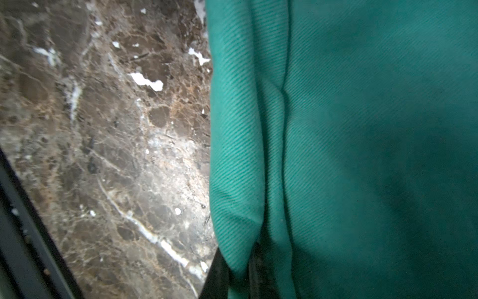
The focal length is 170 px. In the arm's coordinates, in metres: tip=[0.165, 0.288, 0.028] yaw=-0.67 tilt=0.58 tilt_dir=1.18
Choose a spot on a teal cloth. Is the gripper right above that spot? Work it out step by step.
Teal cloth: pixel (344, 85)
Going straight down, the gripper lands at: (237, 247)
Gap right in the picture ≈ 0.058 m
Gap up in the picture ≈ 0.084 m
Picture right, in the arm's axes = (cos(yaw), sin(yaw)) = (cos(-0.67), sin(-0.67)) = (0.784, -0.621)
Picture up, in the arm's axes = (-sin(yaw), cos(yaw)) = (0.621, 0.784)
Move = gap right × picture right + gap up × picture up = 0.058 × (0.784, -0.621) + 0.084 × (0.621, 0.784) = (0.098, 0.030) m
Target = tip + move = (0.165, 0.288) + (0.098, 0.030) = (0.263, 0.318) m
Distance to move = √(0.098² + 0.030²) = 0.102 m
Lined up (within 0.02 m)? 0.102 ≥ 0.02, so no
